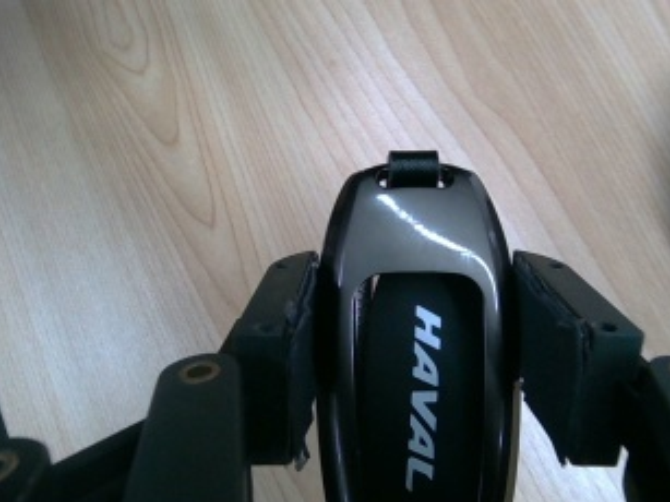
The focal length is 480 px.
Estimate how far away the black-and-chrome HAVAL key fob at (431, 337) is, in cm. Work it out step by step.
Actual size ≈ 3.3 cm
Endpoints: (319, 337), (507, 337)
Size in pixels = 507 - 319 = 188 px
Depth = focal length · actual size / size in pixels = 480 · 3.3 / 188 = 8.4 cm
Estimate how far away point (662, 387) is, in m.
0.060
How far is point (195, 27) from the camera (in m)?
0.205
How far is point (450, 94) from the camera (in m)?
0.198
